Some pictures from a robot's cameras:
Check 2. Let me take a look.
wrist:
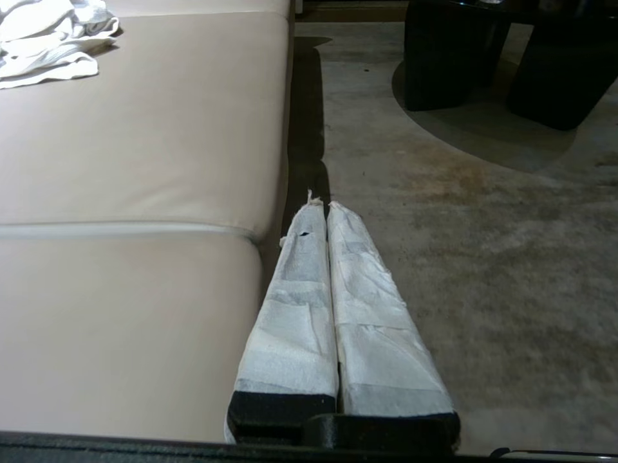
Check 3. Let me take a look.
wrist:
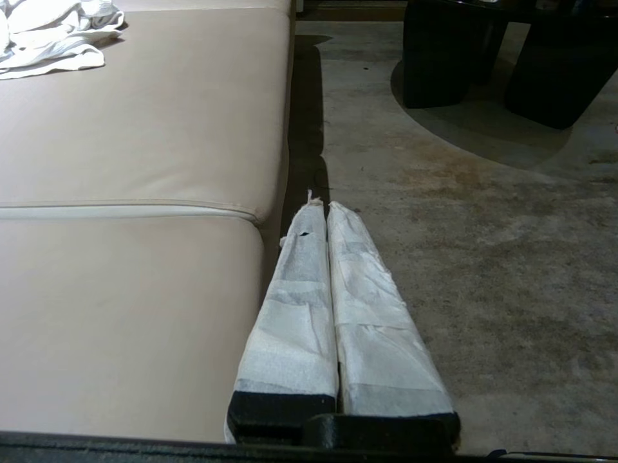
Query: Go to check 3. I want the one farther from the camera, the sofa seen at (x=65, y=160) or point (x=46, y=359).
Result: the sofa seen at (x=65, y=160)
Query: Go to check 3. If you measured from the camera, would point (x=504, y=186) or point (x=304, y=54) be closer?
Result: Point (x=504, y=186) is closest.
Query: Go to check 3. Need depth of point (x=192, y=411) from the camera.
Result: It's about 30.1 cm away.
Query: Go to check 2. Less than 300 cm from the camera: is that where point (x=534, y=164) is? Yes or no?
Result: Yes.
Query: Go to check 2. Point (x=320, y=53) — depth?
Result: It's about 190.8 cm away.
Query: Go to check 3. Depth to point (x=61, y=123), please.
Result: Estimated at 60.4 cm.
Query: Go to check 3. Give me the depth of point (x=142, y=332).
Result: It's roughly 35.1 cm from the lens.
